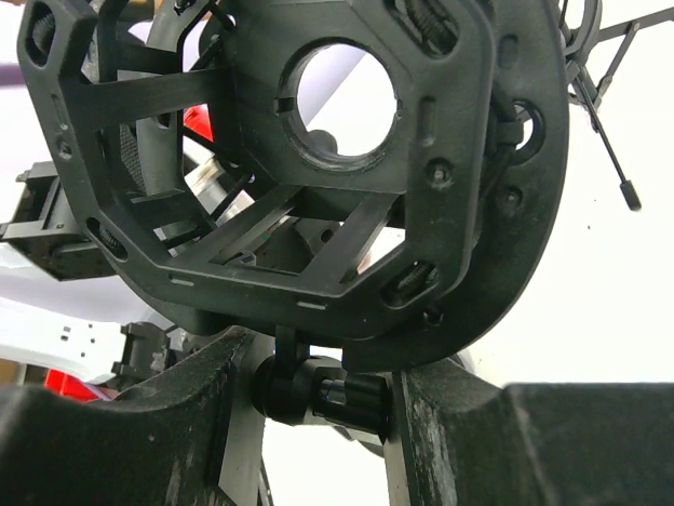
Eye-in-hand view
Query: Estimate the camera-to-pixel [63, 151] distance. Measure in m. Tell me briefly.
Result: 0.094 meters, roughly.
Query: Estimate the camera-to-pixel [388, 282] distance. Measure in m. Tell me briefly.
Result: 0.078 meters, roughly.
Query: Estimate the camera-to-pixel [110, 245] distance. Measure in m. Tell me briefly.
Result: 0.101 meters, roughly.
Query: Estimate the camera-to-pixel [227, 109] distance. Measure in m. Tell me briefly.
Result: 0.120 meters, roughly.
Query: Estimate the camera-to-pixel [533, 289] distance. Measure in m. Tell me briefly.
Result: 0.342 meters, roughly.
